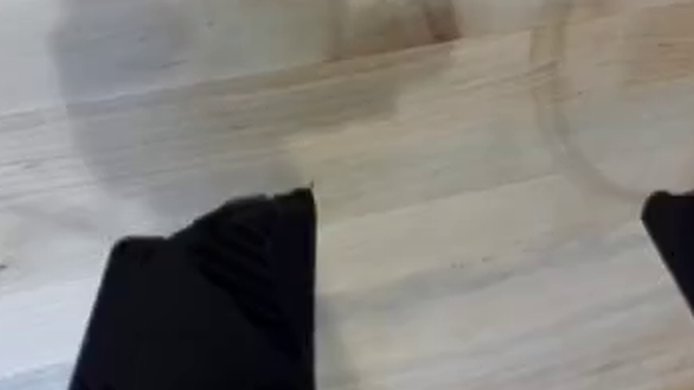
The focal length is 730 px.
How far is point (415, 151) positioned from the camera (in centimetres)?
40.5

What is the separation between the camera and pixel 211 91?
0.355 metres

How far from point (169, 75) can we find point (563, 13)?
21.6 cm

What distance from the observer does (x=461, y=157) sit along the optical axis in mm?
416

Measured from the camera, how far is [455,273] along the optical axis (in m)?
0.448

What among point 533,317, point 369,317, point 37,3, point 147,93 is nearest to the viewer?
point 37,3

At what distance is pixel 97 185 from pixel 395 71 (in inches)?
6.41

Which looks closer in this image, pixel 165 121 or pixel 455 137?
pixel 165 121

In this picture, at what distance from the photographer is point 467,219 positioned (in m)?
0.435

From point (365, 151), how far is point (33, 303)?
0.189 m

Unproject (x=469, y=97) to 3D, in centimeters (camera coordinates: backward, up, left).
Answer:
(-40.2, 5.4, -6.7)

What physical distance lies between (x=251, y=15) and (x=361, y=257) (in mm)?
154

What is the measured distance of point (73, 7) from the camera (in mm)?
319

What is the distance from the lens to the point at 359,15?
0.364m

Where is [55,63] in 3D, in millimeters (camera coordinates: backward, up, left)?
(-325, 60, 134)

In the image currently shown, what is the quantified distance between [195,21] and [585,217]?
271mm

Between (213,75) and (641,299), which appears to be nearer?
(213,75)

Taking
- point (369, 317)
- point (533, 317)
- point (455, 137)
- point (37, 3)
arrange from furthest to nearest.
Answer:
point (533, 317) → point (369, 317) → point (455, 137) → point (37, 3)

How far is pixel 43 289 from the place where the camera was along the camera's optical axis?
367 millimetres

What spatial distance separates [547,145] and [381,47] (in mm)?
125

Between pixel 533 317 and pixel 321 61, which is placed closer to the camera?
pixel 321 61

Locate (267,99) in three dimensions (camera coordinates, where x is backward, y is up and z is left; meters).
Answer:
(-0.365, 0.049, 0.041)

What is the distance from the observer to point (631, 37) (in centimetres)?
42.1
